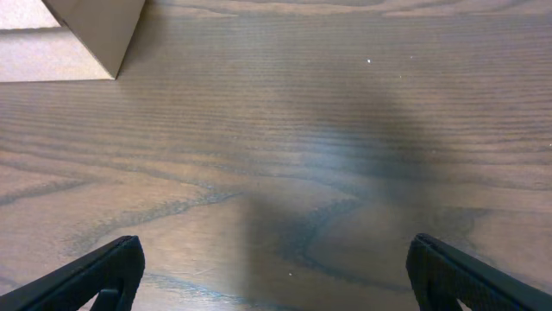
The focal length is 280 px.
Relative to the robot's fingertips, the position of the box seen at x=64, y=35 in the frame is higher.
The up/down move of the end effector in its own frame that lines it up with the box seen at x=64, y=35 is 66 millimeters up.
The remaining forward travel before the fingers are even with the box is 148 millimeters.
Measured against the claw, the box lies left.
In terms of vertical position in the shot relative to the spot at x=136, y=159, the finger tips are further down.
